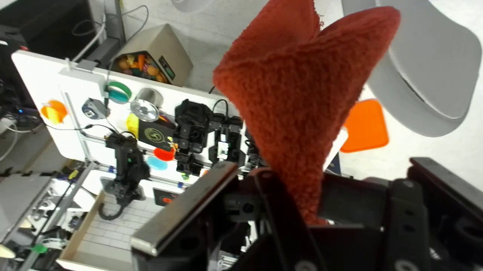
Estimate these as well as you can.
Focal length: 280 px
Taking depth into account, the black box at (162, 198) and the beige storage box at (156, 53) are 74 cm apart.
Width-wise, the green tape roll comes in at 8 cm.
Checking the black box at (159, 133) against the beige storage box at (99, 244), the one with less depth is the black box.
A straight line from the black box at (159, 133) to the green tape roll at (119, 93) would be 19 cm long.
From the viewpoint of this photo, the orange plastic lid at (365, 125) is 157 cm away.
